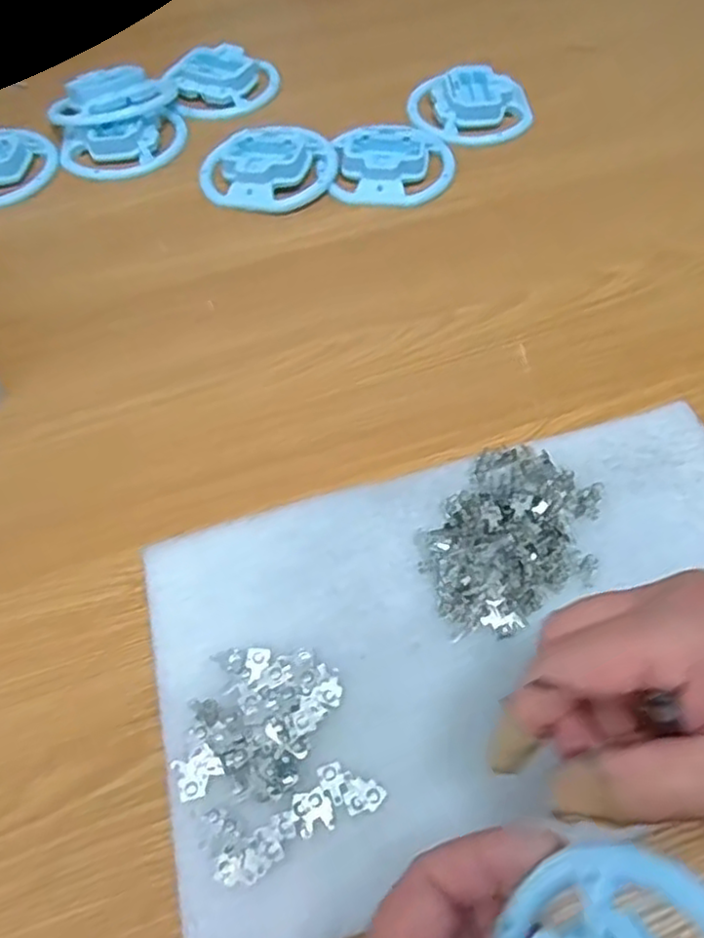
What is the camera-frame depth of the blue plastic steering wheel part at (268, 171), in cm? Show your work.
Opposite edges: (200, 170), (337, 170)
True span across the line of sight ≈ 10.3 cm
Span in pixels = 337 − 200 = 137 px
Focal length ≈ 700 px
Depth = focal length × true span / span in pixels = 700 × 10.3 / 137 = 52.6 cm
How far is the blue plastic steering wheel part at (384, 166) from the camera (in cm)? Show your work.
Opposite edges: (338, 163), (455, 169)
True span across the line of sight ≈ 8.9 cm
Span in pixels = √((455 − 338)² + (169 − 163)²) = 117 px
Depth = focal length × true span / span in pixels = 700 × 8.9 / 117 = 53.2 cm
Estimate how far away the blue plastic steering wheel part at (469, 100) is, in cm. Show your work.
Opposite edges: (406, 105), (531, 106)
True span across the line of sight ≈ 10.1 cm
Span in pixels = √((531 − 406)² + (106 − 105)²) = 125 px
Depth = focal length × true span / span in pixels = 700 × 10.1 / 125 = 56.6 cm
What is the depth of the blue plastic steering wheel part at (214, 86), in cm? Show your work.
Opposite edges: (174, 89), (278, 73)
True span across the line of sight ≈ 9.1 cm
Span in pixels = √((278 − 174)² + (89 − 73)²) = 105 px
Depth = focal length × true span / span in pixels = 700 × 9.1 / 105 = 60.7 cm
